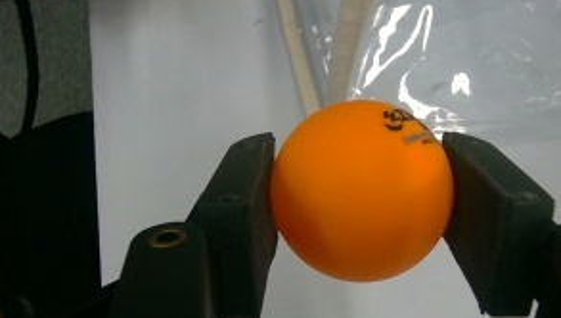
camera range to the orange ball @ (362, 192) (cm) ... 8.7
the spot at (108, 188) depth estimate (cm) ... 30.7
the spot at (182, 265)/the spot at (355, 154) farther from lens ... spot at (355, 154)
